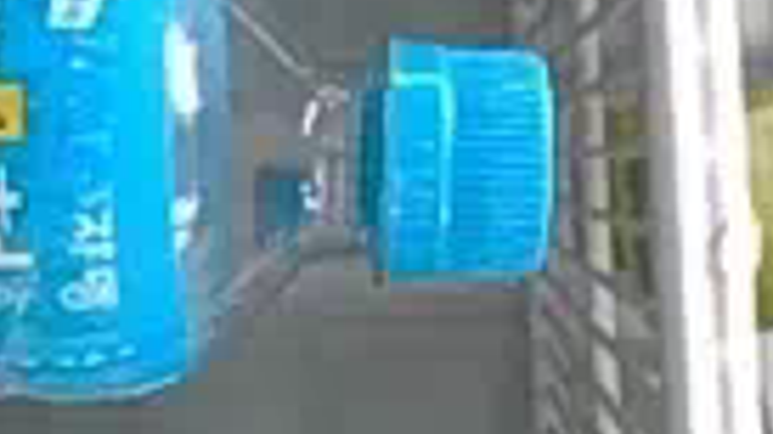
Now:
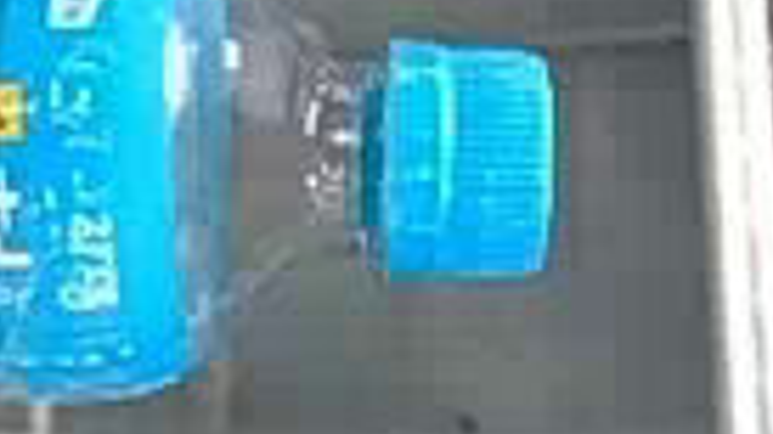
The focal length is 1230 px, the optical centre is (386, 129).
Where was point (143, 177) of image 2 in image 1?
moved
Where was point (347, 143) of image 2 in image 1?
moved
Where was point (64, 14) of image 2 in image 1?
moved
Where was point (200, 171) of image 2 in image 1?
moved
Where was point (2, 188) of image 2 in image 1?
moved
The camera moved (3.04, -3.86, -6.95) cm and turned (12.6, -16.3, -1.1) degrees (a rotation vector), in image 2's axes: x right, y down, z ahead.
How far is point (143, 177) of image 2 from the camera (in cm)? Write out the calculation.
Same point in image 1: it moved, so can't triangulate
Depth ≈ 13.9 cm
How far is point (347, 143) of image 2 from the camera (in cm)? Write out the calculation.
Same point in image 1: it moved, so can't triangulate
Depth ≈ 16.4 cm
